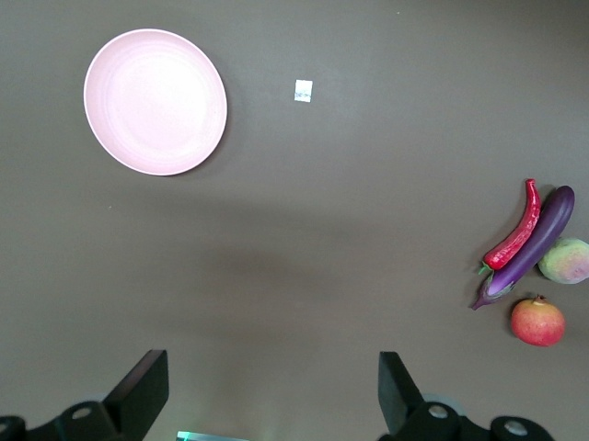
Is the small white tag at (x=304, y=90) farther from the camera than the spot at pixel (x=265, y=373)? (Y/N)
N
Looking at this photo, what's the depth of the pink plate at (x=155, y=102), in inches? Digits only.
20.6
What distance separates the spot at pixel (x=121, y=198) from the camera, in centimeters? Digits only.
55.8
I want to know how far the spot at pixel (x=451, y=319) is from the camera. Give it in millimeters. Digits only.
636
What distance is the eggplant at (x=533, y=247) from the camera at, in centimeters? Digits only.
56.9
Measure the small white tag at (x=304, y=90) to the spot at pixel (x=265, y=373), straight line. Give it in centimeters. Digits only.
49.1
